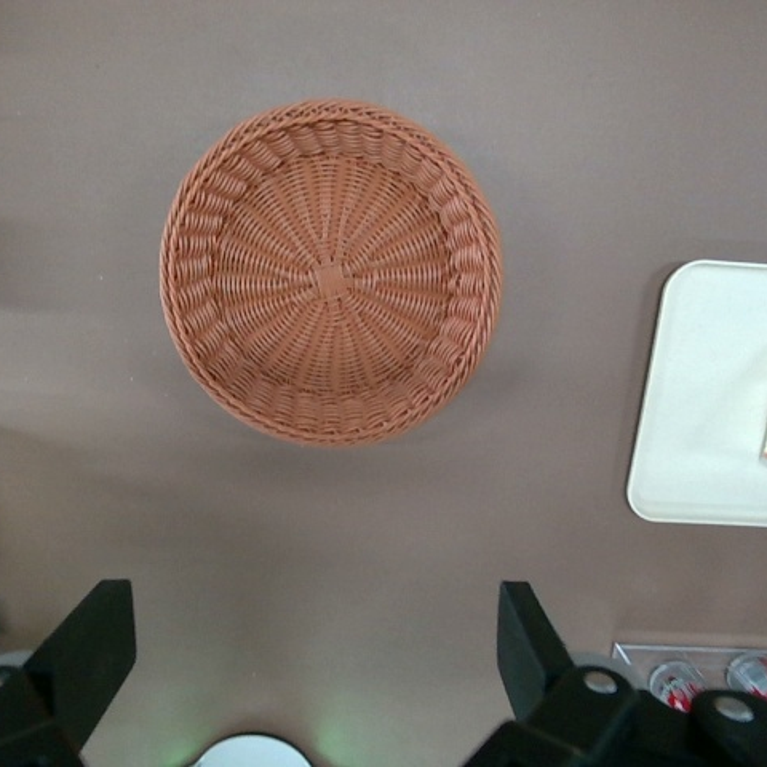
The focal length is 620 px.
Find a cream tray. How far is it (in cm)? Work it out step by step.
Pixel: (699, 398)
Opposite edges: (749, 524), (763, 266)
Size in pixels = √((763 − 749)² + (524 − 266)²) = 258 px
True size ≈ 26.6 cm
Distance = focal length × true size / size in pixels = 620 × 26.6 / 258 = 63.9 cm
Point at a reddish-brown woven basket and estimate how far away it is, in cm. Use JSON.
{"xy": [328, 272], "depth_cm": 56.4}
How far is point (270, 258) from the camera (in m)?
0.56
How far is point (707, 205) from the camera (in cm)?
56.8
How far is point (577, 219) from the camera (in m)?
0.57
